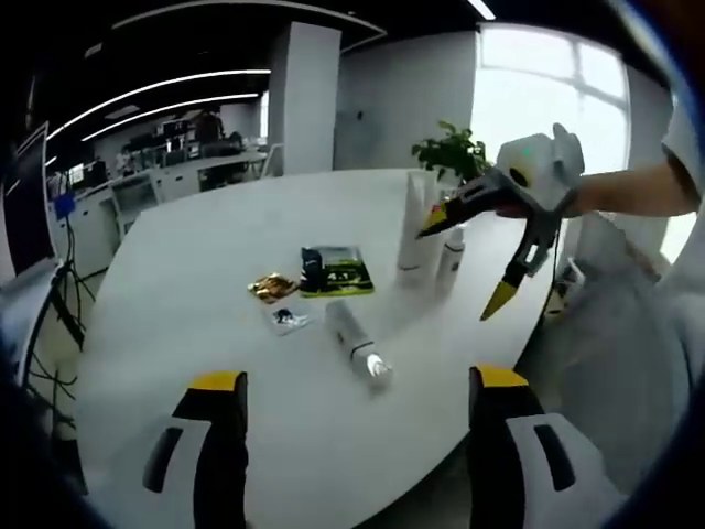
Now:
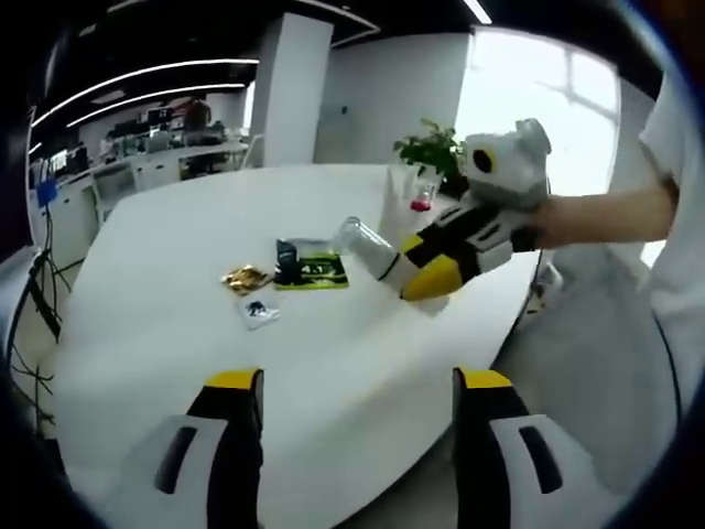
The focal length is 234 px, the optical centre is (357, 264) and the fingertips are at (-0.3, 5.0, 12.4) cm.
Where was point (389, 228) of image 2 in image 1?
[411, 233]
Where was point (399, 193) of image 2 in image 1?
[420, 198]
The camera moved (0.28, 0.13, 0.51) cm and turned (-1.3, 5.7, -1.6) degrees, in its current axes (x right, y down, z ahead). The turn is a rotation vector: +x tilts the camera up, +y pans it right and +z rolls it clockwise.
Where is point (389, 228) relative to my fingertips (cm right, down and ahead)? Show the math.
In image 1: (411, 233)
Lens distortion: small
Without the rotation = (411, 233) rotated by (1.3, -5.7, 1.6) degrees = (388, 229)
Shift in x = 388 - 389 = -1 px, too small to triangulate
Depth by eye: about 34.1 cm
Right of the camera = (x - centre x) * depth / focal length = (389 - 357) * 34.1 / 234 = 4.7 cm
Down from the camera = (y - centre y) * depth / focal length = (228 - 264) * 34.1 / 234 = -5.2 cm
Offset = (right, down, depth) - fingertips = (4.7, -5.2, 34.1) - (-0.3, 5.0, 12.4) = (5.0, -10.2, 21.7) cm
If I closed now, would that point be between the fingertips? no
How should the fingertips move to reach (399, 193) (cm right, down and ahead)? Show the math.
In image 1: (420, 198)
Lens distortion: small
Without the rotation = (420, 198) rotated by (1.3, -5.7, 1.6) degrees = (398, 195)
Shift in y = 195 - 193 = 2 px, too small to triangulate
Depth by eye: about 31.3 cm
Right of the camera: about 5.8 cm
Down from the camera: about -10.0 cm
Offset = (right, down, depth) - fingertips = (5.8, -10.0, 31.3) - (-0.3, 5.0, 12.4) = (6.1, -15.0, 18.9) cm
If I closed now, would that point be between the fingertips? no
